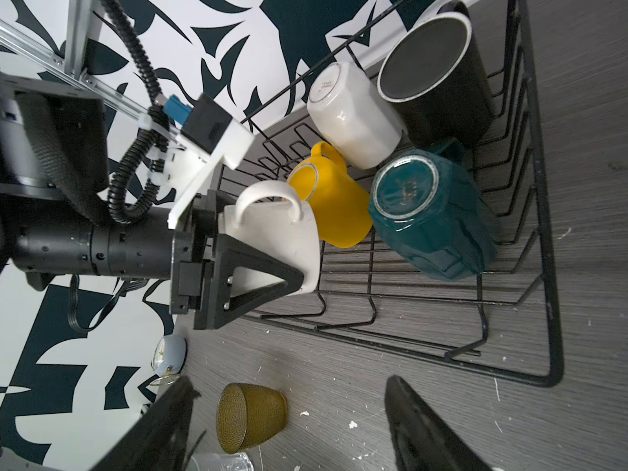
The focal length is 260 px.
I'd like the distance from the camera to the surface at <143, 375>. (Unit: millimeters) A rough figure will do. 700 mm
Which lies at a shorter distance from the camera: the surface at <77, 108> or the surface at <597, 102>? the surface at <77, 108>
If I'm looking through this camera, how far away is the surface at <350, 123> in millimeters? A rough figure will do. 308 mm
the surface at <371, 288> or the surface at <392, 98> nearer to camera the surface at <392, 98>
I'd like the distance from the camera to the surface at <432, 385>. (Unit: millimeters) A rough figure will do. 272 mm
